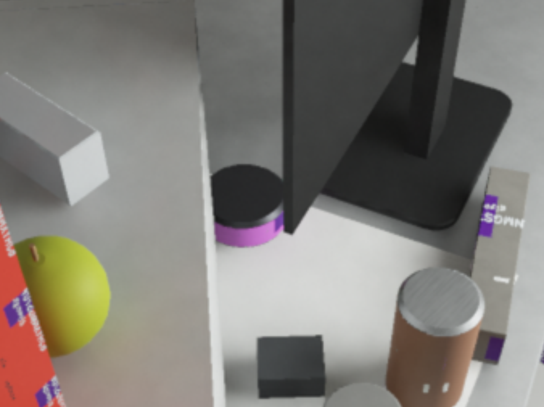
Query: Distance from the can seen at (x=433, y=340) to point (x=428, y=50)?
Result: Looks like 30.6 cm.
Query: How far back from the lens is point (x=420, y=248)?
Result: It's about 93.9 cm away.
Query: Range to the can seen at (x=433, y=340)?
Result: The camera is 72.9 cm from the can seen at (x=433, y=340).
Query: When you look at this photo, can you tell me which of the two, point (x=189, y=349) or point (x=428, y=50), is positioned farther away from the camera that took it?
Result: Point (x=428, y=50) is the farther one.
